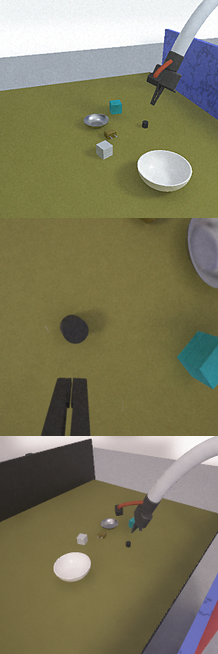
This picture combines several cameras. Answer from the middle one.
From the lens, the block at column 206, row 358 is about 21.4 centimetres away.
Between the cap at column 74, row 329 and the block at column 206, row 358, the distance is 14.2 centimetres.
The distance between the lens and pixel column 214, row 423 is 31.5 centimetres.
